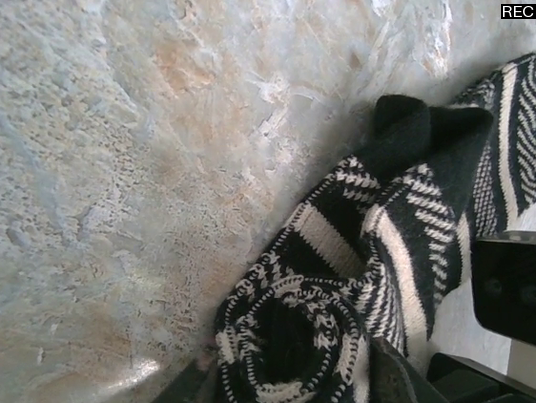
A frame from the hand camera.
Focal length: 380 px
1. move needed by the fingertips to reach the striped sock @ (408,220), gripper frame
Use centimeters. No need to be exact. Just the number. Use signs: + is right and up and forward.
[+3, +3, +3]
